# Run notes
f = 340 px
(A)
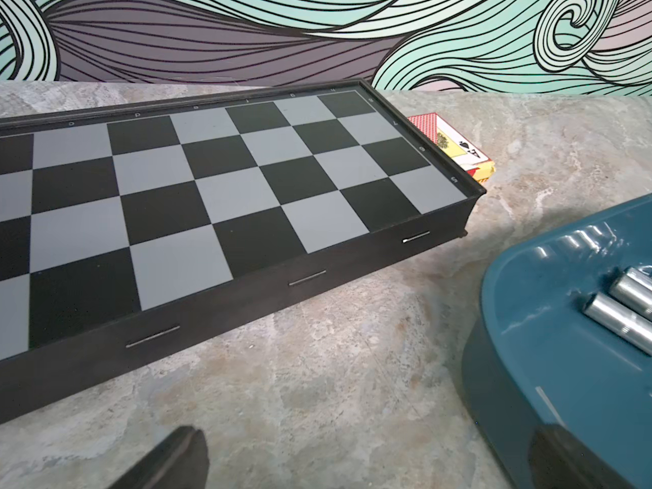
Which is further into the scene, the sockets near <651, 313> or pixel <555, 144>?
pixel <555, 144>
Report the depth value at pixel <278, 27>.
about 0.385 meters
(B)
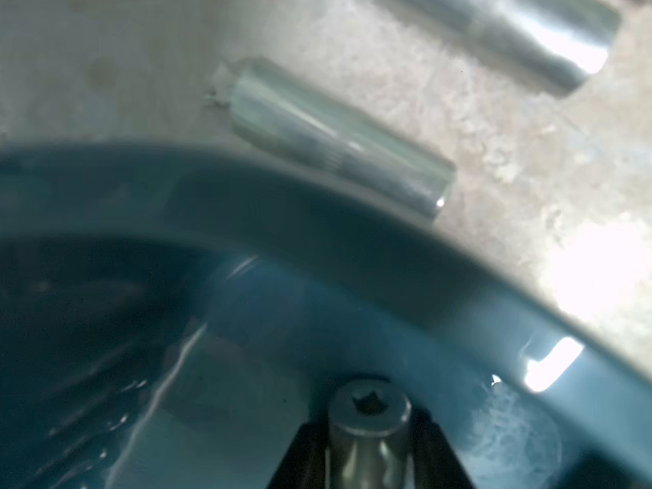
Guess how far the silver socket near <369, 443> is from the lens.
about 0.078 meters
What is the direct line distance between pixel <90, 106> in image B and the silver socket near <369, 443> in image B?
about 0.105 meters
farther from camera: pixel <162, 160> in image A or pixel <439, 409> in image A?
pixel <162, 160> in image A
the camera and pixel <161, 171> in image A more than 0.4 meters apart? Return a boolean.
false
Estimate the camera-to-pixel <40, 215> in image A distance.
about 0.199 meters
